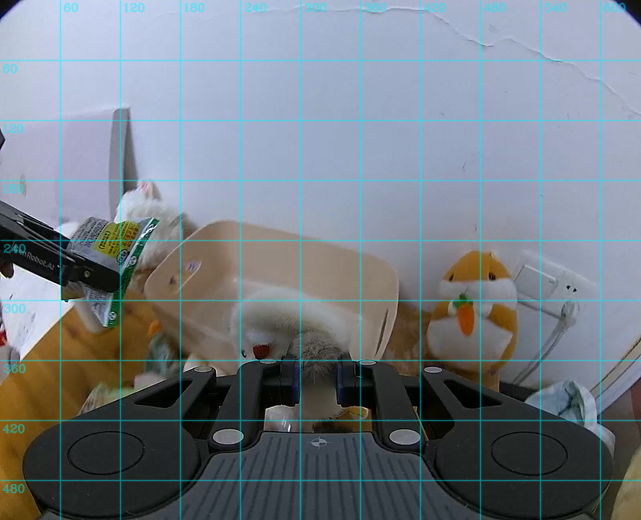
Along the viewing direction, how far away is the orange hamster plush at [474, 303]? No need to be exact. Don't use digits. three hundred sixty-two millimetres
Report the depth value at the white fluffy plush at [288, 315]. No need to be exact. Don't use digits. one hundred thirty-nine millimetres
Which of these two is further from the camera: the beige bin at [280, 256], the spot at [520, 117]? the beige bin at [280, 256]
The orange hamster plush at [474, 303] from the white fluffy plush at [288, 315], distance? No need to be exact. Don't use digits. three hundred fifteen millimetres
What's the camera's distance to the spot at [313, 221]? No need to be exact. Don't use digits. five hundred two millimetres
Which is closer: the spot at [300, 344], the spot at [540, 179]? the spot at [300, 344]
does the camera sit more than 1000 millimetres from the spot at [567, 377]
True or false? false
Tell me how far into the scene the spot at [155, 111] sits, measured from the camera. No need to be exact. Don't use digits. four hundred seventy-one millimetres
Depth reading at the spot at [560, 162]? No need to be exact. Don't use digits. two hundred eighty-three millimetres
